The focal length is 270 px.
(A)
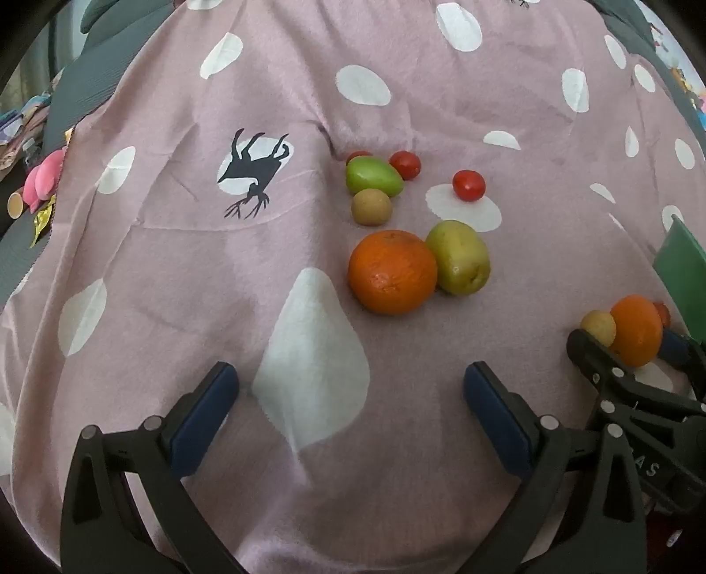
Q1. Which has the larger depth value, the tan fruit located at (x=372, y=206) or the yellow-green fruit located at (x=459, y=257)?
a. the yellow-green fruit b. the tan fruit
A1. b

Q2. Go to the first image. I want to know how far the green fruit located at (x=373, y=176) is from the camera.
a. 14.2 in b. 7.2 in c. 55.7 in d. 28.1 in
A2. b

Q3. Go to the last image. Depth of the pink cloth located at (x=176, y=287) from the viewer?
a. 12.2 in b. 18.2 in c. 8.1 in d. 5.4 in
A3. d

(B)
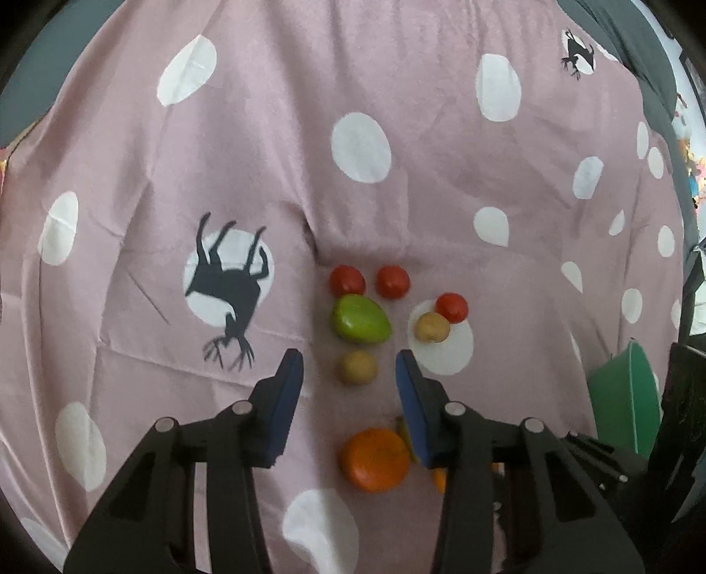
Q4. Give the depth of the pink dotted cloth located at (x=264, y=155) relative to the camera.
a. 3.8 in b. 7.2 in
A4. b

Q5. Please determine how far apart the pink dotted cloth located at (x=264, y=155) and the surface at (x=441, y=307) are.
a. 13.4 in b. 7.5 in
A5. b

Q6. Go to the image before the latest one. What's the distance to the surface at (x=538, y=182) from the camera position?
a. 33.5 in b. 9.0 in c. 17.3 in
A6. b

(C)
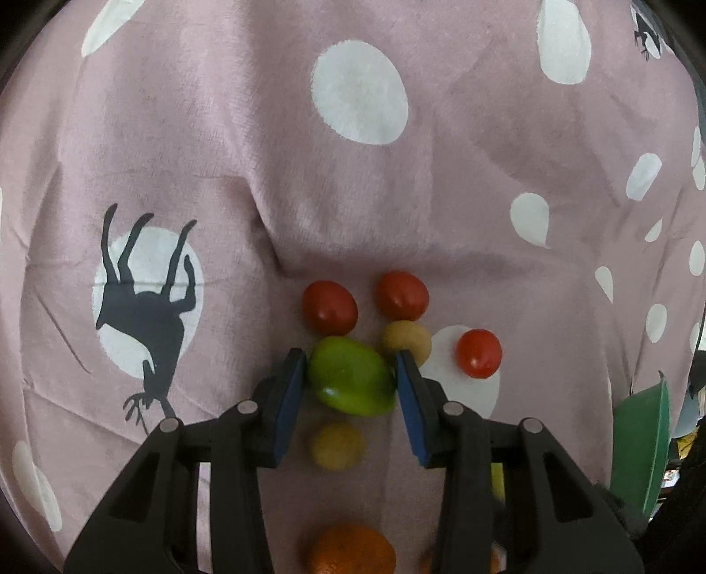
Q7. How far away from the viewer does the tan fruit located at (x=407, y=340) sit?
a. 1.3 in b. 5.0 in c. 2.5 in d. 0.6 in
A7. b

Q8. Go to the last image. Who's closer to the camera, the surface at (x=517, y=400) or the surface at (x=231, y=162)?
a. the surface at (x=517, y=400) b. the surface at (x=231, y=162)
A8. b

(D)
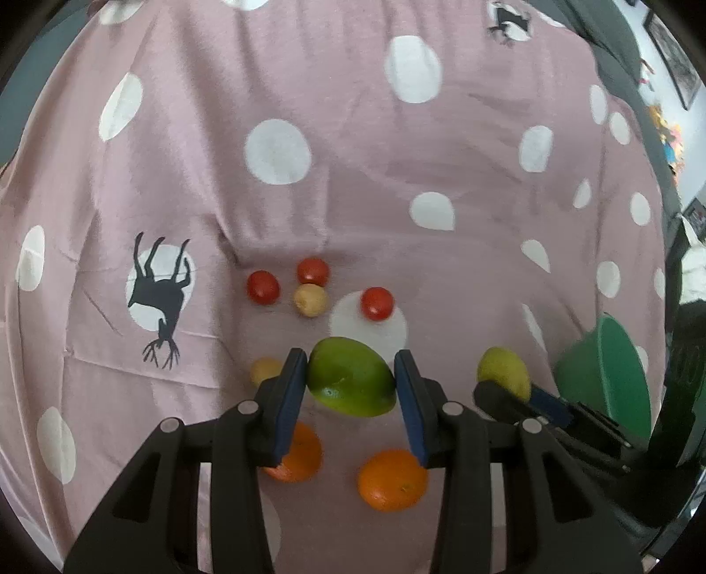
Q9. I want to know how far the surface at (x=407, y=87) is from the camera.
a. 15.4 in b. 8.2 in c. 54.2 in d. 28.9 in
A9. b

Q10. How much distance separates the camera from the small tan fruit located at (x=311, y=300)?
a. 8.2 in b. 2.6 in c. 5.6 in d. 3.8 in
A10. a

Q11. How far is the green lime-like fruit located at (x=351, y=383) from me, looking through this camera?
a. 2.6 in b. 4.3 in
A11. b

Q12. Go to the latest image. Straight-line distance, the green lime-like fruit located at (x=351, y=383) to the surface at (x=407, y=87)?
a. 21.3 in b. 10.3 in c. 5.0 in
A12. b

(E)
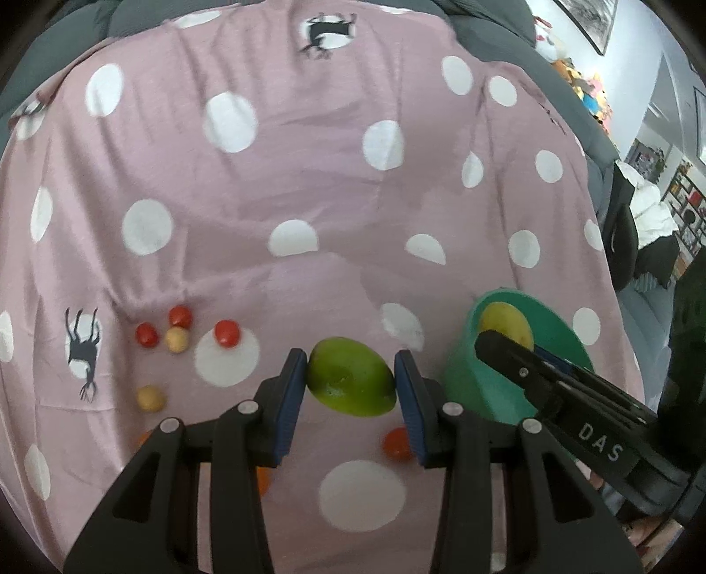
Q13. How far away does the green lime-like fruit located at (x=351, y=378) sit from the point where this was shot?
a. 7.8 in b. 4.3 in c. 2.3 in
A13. b

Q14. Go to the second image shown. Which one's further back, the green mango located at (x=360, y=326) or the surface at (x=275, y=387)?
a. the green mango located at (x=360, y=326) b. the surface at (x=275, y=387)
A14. a

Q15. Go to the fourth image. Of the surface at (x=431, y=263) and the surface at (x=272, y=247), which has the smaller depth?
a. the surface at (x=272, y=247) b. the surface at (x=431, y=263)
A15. a

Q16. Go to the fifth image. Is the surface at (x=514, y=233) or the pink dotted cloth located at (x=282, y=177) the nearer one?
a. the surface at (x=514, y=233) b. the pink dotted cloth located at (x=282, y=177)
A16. b

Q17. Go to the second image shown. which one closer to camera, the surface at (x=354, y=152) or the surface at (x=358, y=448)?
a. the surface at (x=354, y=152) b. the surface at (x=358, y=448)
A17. b

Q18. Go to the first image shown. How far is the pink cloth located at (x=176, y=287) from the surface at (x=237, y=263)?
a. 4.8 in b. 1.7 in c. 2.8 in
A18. b

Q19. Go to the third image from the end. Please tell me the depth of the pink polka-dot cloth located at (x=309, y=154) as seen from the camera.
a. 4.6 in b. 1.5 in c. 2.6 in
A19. a

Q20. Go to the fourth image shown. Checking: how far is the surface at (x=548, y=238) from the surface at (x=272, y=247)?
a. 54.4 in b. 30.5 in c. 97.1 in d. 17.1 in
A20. d

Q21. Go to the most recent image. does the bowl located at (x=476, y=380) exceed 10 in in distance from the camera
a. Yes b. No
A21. b

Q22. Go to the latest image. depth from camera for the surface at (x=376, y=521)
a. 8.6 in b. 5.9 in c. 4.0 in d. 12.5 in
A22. b

